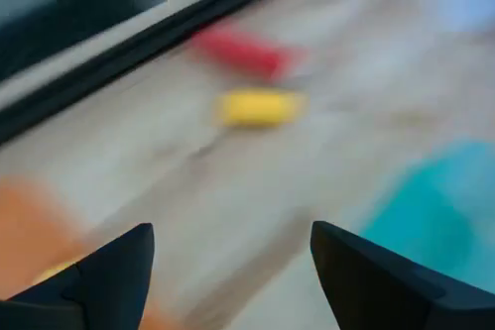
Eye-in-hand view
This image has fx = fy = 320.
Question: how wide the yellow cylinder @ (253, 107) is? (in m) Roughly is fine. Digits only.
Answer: 0.03

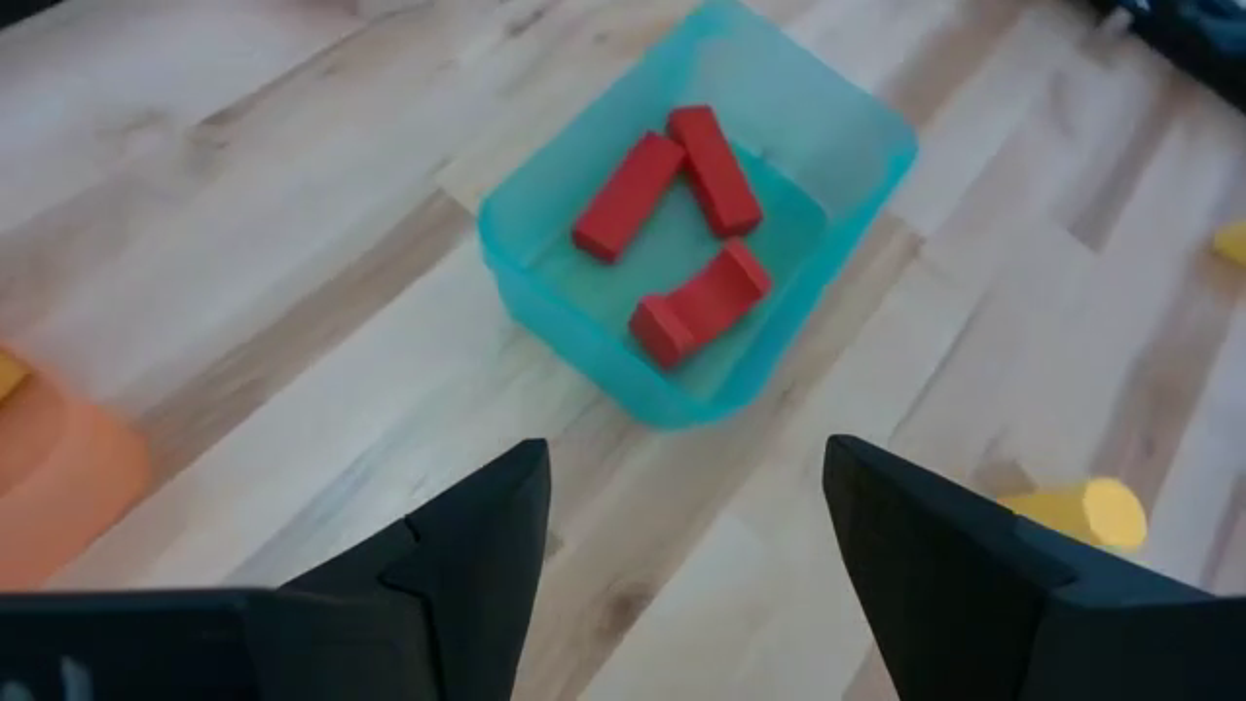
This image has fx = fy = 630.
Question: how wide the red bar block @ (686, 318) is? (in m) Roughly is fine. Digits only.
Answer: 0.03

